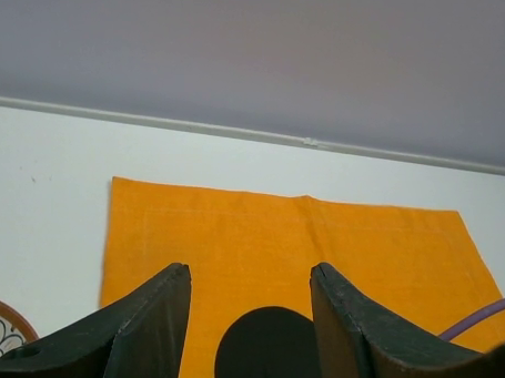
Question for the scene: gripper goes 50 centimetres ahead in its facing direction — is the orange cloth at column 250, row 246 still beyond it? Yes or no? -> No
